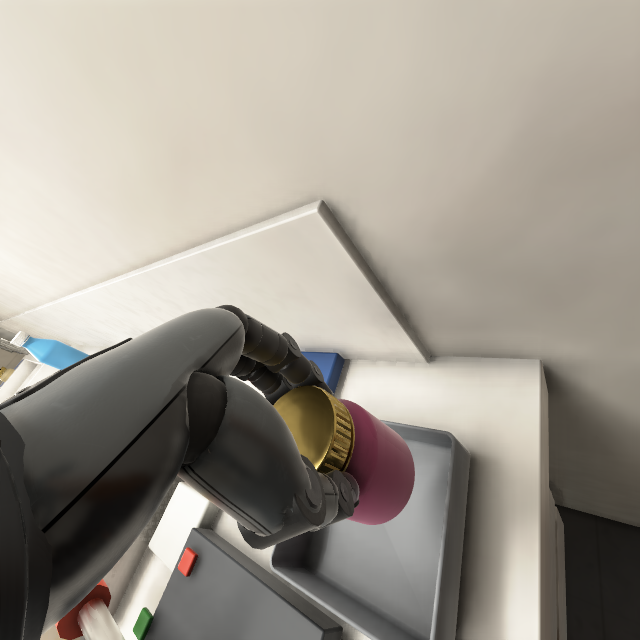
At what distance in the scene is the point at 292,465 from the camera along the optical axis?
0.093 meters

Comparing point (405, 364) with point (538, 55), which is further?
point (405, 364)

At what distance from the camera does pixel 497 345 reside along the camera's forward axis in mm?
278

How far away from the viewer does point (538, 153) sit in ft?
0.450

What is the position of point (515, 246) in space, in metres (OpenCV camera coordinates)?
(0.117, -0.044, 0.182)

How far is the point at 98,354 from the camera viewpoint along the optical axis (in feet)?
0.270

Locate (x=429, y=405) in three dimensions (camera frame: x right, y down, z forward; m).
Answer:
(0.111, 0.087, 0.309)

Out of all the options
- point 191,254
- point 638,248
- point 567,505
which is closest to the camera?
point 638,248

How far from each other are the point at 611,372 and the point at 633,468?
0.310 metres

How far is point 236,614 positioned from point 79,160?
41.3cm

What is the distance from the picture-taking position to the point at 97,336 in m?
0.915

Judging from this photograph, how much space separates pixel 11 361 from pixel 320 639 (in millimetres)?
2870

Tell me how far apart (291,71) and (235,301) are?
0.254 meters

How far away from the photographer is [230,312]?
0.420 feet

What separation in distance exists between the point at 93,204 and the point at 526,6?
35.2 cm

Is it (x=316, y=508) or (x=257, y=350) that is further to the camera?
(x=257, y=350)

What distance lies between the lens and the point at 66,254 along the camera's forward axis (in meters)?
0.440

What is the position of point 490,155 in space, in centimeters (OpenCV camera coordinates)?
(8.1, -7.8, 14.4)

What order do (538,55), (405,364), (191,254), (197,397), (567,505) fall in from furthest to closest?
(567,505)
(405,364)
(191,254)
(538,55)
(197,397)

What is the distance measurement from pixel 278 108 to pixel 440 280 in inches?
6.12

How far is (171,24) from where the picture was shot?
14.1cm

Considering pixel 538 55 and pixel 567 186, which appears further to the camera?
pixel 567 186

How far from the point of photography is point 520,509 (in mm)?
228
